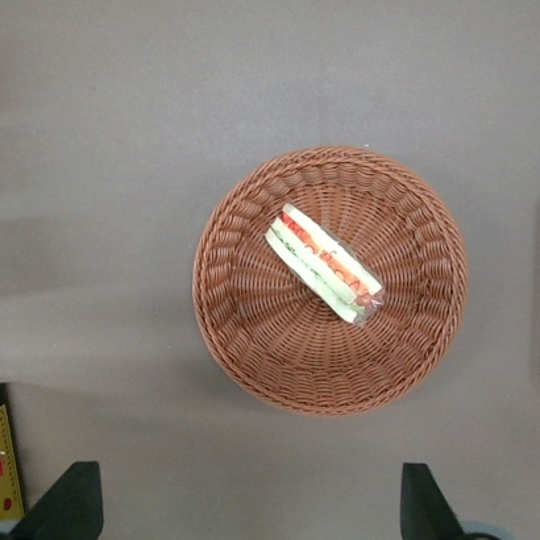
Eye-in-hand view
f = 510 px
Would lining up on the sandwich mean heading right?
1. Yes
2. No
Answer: 1
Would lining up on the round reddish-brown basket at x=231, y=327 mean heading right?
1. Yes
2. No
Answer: 2
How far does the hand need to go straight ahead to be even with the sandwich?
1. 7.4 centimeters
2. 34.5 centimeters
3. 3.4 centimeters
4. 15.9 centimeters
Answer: 2
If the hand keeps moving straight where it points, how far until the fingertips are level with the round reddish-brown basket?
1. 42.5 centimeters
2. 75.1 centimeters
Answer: 1
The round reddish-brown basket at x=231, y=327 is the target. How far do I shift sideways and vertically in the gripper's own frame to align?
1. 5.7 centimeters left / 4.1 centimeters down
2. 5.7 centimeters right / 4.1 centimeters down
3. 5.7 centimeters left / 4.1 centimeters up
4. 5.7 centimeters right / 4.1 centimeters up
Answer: 1
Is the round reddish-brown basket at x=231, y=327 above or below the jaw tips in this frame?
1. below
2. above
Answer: 2
